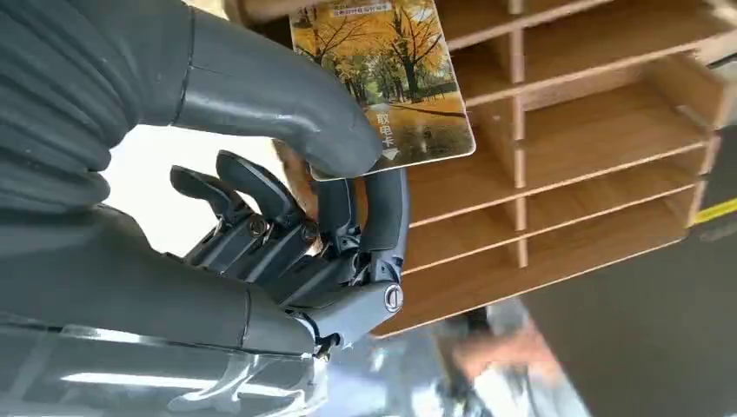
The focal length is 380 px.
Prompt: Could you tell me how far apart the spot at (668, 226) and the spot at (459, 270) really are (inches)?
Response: about 4.9 in

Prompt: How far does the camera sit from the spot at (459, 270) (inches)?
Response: about 8.6 in

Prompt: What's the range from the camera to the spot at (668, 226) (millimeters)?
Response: about 215 mm

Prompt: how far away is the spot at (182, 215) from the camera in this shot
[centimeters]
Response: about 28.2 cm

